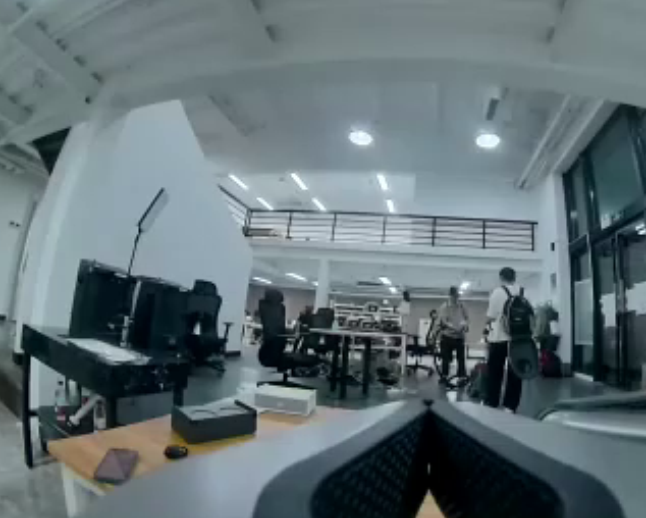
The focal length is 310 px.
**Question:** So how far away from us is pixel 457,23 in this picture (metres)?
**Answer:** 1.433 m

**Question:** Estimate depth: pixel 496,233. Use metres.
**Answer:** 5.940 m

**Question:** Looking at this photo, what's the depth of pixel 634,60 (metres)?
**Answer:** 1.047 m

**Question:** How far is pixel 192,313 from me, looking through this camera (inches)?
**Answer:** 153.6 in

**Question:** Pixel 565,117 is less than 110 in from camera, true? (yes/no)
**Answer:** no

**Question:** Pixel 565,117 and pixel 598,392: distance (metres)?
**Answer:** 4.731 m

